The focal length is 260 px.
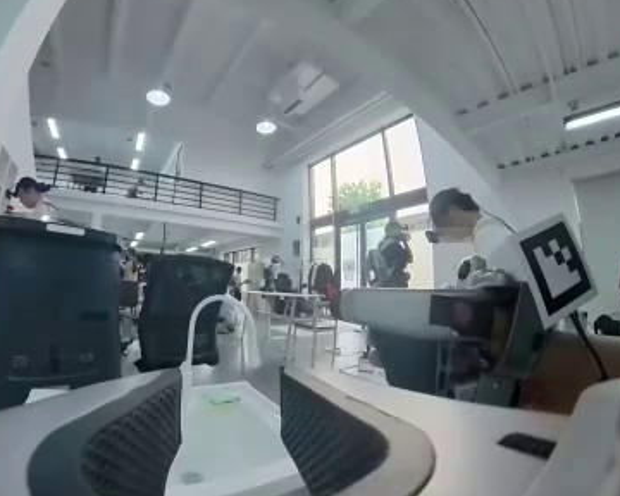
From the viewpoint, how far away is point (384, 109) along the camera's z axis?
16.906 ft

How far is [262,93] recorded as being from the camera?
17.363 ft

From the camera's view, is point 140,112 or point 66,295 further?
point 140,112

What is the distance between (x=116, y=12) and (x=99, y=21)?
48.5 cm

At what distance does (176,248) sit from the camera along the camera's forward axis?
6.382 metres

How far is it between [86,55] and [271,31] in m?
3.887

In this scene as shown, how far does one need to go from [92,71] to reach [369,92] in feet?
19.580

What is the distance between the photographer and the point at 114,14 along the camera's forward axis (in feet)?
8.887

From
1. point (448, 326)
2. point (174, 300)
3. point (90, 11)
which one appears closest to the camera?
point (448, 326)

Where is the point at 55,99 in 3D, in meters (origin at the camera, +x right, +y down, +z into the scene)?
(-5.592, -3.580, 3.583)

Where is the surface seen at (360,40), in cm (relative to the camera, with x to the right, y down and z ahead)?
(40.5, -131.0, 146.1)

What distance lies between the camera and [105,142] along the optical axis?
4.925 metres

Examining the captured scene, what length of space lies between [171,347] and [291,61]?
215.16 inches

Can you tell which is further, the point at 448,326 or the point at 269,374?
the point at 269,374

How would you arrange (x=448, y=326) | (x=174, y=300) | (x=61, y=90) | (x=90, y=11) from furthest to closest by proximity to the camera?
(x=61, y=90), (x=90, y=11), (x=174, y=300), (x=448, y=326)

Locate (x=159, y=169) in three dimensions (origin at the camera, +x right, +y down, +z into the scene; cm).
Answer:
(-407.2, -222.4, 617.5)

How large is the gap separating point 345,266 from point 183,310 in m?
4.963

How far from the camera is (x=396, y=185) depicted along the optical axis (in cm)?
522.9

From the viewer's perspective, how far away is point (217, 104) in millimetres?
5353

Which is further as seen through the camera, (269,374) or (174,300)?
(269,374)

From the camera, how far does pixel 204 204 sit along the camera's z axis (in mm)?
5998

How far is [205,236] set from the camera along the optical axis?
257.34 inches

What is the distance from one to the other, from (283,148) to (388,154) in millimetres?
2803
